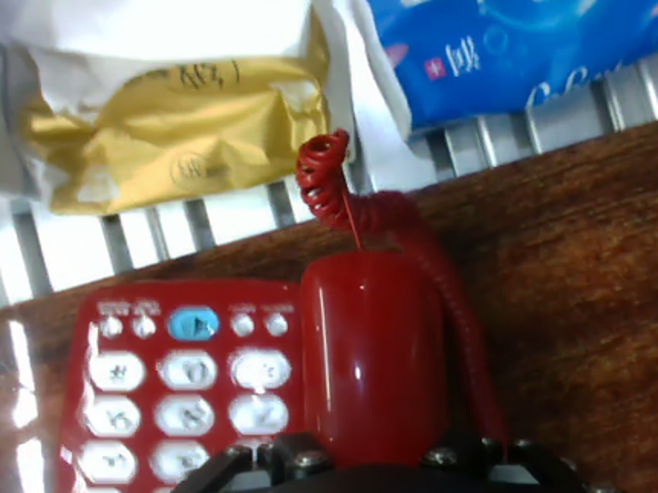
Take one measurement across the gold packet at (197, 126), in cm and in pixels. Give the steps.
Real size ≈ 12.6 cm
Edges: (46, 169), (323, 91)
Size in pixels = √((323 - 46)² + (169 - 91)²) = 288 px
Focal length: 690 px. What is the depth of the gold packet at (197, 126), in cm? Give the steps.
Depth = focal length × real size / size in pixels = 690 × 12.6 / 288 = 30.2 cm
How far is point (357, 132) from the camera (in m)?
0.333
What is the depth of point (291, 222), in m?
0.330
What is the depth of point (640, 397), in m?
0.319
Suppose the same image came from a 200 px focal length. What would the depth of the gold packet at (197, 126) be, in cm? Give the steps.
Depth = focal length × real size / size in pixels = 200 × 12.6 / 288 = 8.8 cm
